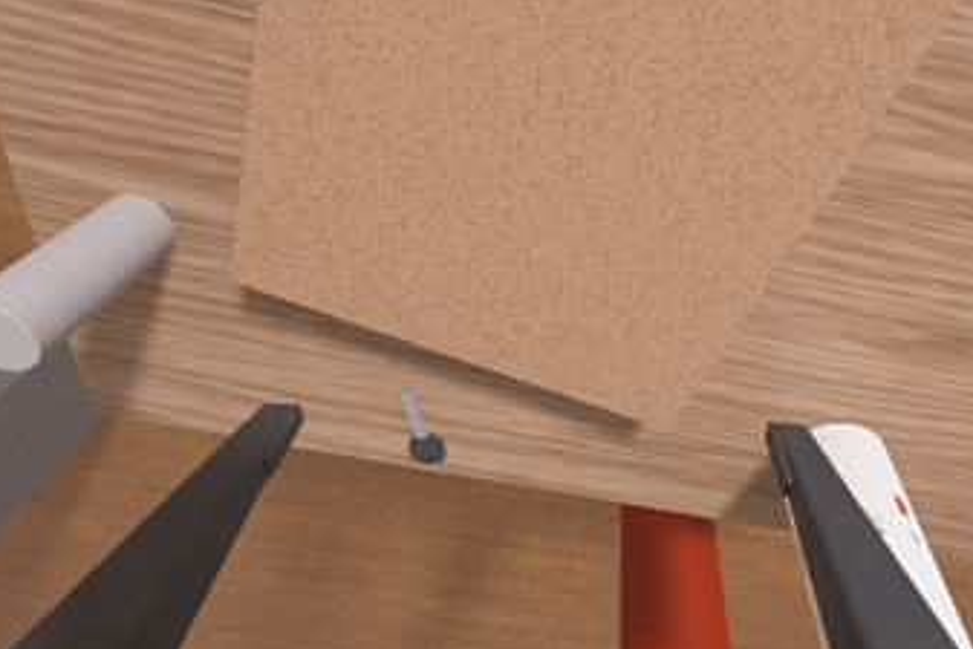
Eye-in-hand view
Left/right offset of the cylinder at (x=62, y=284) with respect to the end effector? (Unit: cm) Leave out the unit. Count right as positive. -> -17.2
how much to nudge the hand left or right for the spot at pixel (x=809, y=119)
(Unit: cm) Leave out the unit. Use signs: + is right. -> 8.2
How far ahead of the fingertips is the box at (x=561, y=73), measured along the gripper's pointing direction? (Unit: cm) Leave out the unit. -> 11.4
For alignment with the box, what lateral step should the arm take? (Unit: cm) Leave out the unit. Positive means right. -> 0.1
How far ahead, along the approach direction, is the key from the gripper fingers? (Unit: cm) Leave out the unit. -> 14.9
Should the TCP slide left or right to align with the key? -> left
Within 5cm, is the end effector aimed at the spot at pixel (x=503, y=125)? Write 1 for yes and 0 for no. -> 1
